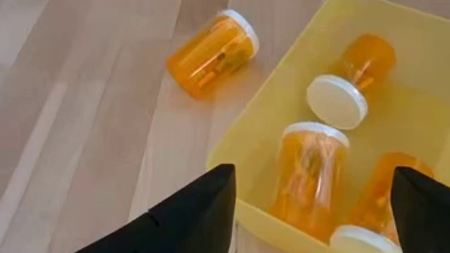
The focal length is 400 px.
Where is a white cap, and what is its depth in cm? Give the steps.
Position in the image: (337, 101)
Edge pixels: (314, 79), (358, 123)
Apparent size = √((358 − 314)² + (123 − 79)²) = 62 px
Actual size ≈ 4.3 cm
Distance = focal length × actual size / apparent size = 400 × 4.3 / 62 = 27.7 cm
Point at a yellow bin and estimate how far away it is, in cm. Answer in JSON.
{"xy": [422, 123], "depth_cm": 31.0}
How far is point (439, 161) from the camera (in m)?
0.287
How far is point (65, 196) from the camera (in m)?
0.281
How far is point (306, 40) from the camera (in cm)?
29.4
